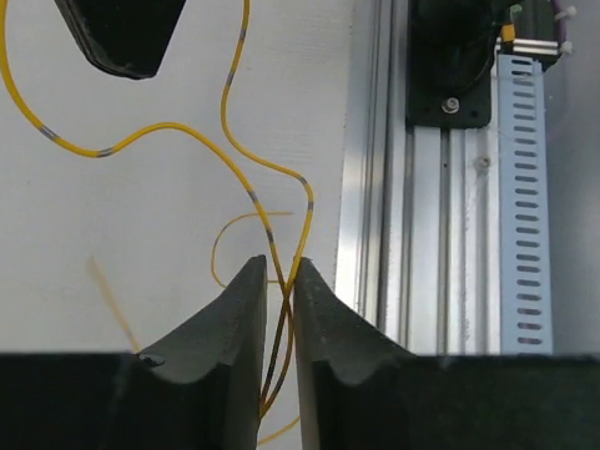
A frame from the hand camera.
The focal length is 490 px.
1. Tell me whether the spot at pixel (129, 105) is closer to the camera than the spot at pixel (502, 425). Answer yes or no.
no
2. How far from the camera would you say the spot at pixel (139, 312) is, in metres? Digits only.
0.374
3. I'd like the distance from the camera to the spot at pixel (490, 289). (in metres) Digits only.
0.386
